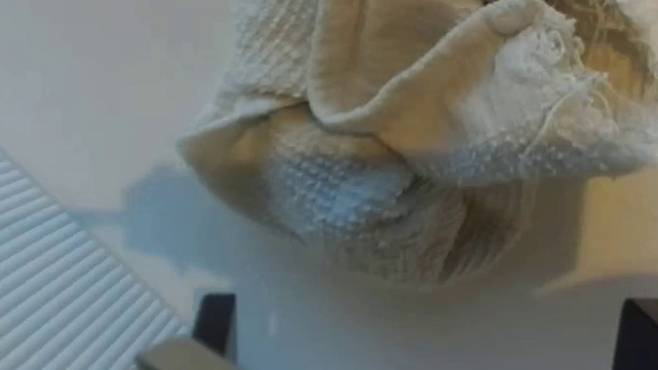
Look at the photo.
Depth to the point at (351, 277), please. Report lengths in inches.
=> 12.5 in
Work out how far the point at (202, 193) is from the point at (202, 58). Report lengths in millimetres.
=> 61 mm
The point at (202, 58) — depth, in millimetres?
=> 304 mm
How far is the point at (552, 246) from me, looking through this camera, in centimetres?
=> 29.0 cm
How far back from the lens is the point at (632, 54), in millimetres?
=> 204 mm
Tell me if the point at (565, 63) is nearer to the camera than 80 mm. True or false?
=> False
